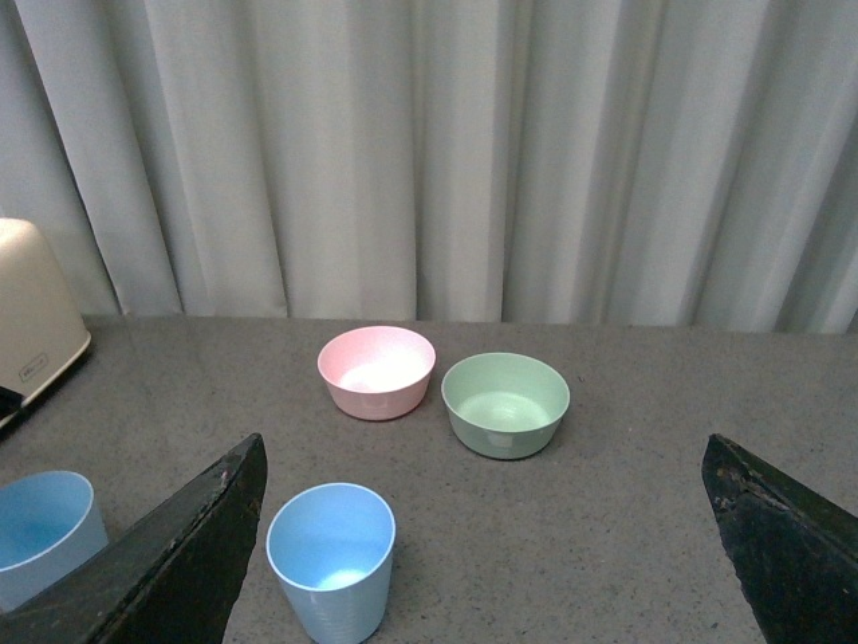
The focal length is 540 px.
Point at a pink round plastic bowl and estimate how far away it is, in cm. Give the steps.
Position in the image: (373, 368)
Edge pixels: (321, 372), (429, 372)
Span in pixels = 429 - 321 = 108 px
Actual span ≈ 11.3 cm
Distance = focal length · actual span / span in pixels = 540 · 11.3 / 108 = 56.5 cm
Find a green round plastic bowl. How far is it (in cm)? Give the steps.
Position in the image: (504, 399)
Edge pixels: (447, 405), (569, 405)
Span in pixels = 569 - 447 = 122 px
Actual span ≈ 11.5 cm
Distance = focal length · actual span / span in pixels = 540 · 11.5 / 122 = 50.9 cm
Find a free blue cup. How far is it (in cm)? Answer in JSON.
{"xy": [329, 544], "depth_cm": 37.1}
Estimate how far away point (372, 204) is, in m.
0.62
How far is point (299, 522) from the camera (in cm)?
34.9
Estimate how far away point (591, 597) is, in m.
0.37
